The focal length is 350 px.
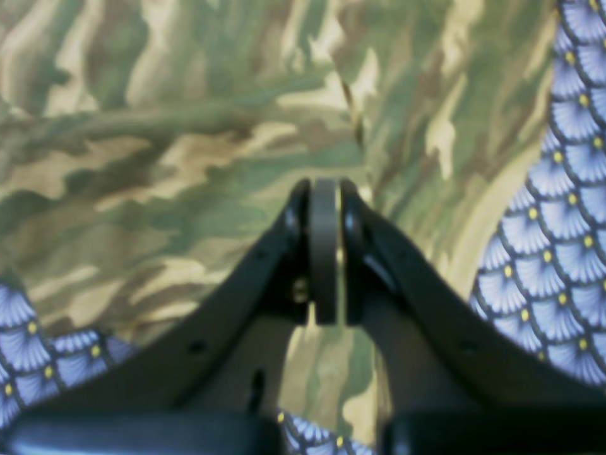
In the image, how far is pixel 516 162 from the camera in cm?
20.2

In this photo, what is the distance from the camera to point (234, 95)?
8.29 inches

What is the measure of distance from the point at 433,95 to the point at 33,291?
0.263 metres

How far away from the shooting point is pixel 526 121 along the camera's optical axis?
0.202 m

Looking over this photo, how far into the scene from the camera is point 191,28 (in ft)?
0.694

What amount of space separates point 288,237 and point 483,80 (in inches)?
7.35

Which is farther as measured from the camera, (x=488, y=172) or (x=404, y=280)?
(x=488, y=172)

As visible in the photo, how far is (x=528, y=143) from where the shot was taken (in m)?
0.202

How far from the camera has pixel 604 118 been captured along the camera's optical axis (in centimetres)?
20.0

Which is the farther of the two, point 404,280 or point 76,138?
point 76,138

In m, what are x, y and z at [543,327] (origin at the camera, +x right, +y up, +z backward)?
(0.149, -0.062, -0.200)

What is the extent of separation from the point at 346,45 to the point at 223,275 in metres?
0.156

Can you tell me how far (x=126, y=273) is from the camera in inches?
8.36

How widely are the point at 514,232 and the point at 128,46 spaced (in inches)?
10.11

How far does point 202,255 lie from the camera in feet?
0.692

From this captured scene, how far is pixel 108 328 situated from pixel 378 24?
242 mm

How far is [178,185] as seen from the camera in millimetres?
212

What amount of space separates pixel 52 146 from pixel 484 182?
0.257 m

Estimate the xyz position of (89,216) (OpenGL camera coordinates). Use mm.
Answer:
(-123, 6, -214)

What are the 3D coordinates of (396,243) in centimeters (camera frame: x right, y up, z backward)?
(2.3, -0.4, -8.5)
